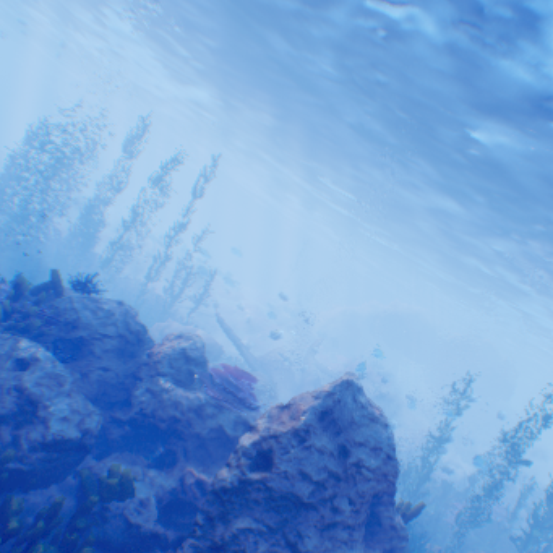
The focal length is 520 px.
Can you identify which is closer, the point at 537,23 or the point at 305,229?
the point at 537,23

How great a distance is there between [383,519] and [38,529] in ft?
17.1

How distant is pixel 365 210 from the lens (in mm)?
37994

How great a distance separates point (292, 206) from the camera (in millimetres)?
59959

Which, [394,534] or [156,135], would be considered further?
[156,135]

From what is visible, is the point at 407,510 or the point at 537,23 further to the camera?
the point at 537,23

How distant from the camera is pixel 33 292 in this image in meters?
11.5

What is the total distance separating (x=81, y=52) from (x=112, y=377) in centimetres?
4363

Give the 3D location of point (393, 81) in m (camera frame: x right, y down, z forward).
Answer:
(3.88, -6.13, 17.23)

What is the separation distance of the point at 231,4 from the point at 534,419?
153ft

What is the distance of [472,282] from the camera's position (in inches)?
1541

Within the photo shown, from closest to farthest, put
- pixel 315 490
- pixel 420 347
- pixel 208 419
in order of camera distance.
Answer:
pixel 315 490 < pixel 208 419 < pixel 420 347

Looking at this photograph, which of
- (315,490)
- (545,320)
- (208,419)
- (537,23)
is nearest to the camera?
(315,490)

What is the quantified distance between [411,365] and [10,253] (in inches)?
1825

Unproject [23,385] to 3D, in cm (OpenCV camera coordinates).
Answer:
(-379, 174, 851)

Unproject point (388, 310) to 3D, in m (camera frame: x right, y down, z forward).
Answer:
(10.16, 3.16, 45.27)

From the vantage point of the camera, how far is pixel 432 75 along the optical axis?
603 inches

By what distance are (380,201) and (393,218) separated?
2526 mm

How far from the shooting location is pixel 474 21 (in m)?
12.1

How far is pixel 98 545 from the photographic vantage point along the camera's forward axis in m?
7.89

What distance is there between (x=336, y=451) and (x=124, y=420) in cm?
469

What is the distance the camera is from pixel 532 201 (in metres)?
18.6

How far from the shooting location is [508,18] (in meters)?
11.2
